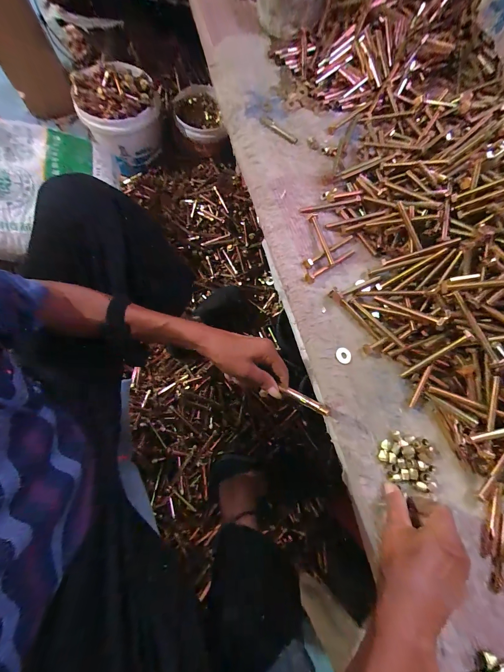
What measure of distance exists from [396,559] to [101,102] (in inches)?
49.42

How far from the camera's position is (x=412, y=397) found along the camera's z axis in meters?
0.41

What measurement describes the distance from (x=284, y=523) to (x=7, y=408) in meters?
0.63

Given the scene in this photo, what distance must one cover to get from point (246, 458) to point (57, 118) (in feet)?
4.96

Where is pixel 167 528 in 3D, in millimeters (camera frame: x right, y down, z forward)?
(-193, 437, 625)

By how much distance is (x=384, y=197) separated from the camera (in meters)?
0.48

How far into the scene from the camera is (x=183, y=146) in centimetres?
97.5

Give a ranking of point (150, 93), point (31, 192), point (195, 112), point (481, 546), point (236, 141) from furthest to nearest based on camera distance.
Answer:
point (195, 112)
point (150, 93)
point (31, 192)
point (236, 141)
point (481, 546)

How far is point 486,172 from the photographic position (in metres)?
0.40

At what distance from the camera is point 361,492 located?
35.8cm

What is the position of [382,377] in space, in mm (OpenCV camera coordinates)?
(194, 62, 411)

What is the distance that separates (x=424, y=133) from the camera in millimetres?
497

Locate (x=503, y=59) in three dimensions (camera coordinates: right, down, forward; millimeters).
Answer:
(552, -606, 603)

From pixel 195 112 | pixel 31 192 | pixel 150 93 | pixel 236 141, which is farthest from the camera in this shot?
pixel 195 112

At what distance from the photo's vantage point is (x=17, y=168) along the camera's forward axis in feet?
2.15

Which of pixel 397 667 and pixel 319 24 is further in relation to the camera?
pixel 319 24

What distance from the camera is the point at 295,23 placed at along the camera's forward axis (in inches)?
22.87

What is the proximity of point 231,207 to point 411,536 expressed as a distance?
0.97 metres

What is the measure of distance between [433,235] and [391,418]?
291mm

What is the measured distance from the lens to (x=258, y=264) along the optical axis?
895mm

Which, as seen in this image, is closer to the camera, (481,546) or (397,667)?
(397,667)

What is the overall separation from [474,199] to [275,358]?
14.61 inches
